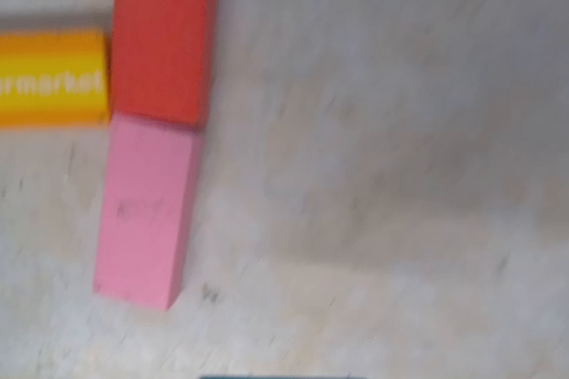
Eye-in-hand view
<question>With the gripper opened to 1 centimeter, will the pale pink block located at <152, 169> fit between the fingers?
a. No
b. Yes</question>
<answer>a</answer>
